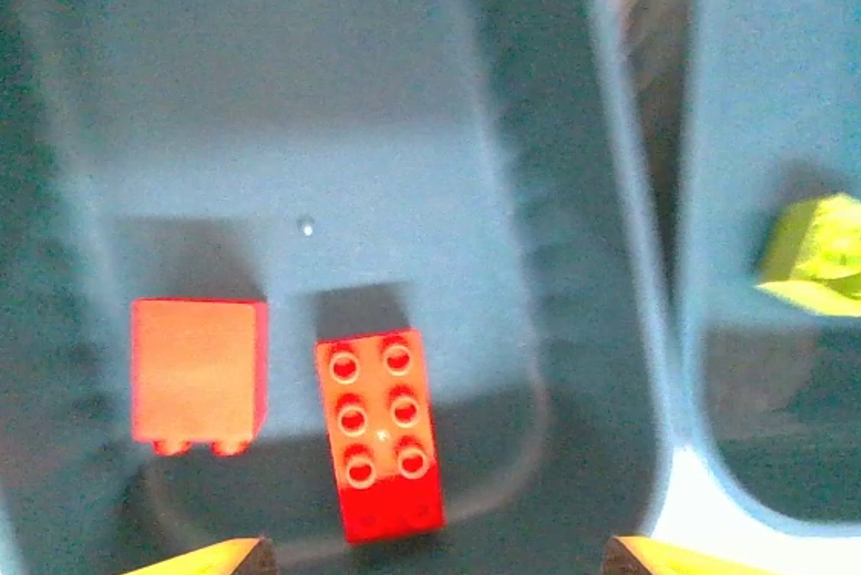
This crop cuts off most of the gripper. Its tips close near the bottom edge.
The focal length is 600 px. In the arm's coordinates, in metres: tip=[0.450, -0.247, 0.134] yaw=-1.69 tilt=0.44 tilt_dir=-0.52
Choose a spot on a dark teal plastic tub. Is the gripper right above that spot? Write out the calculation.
Dark teal plastic tub: pixel (377, 163)
Where the gripper would land: (381, 445)
Gap right in the image ~ 0.002 m
Gap up in the image ~ 0.091 m
Image right, in the arm's axes = (cos(yaw), sin(yaw)) = (cos(-1.69), sin(-1.69)) = (-0.119, -0.993)
Image up, in the arm's axes = (-sin(yaw), cos(yaw)) = (0.993, -0.119)
Move = gap right * image right + gap up * image up = 0.002 * (-0.119, -0.993) + 0.091 * (0.993, -0.119) = (0.090, -0.013) m
New position = tip + move = (0.450, -0.247) + (0.090, -0.013) = (0.540, -0.260) m
Length of the move = sqrt(0.090**2 + (-0.013)**2) = 0.091 m
Lined up (within 0.02 m)? 0.091 >= 0.02, so no
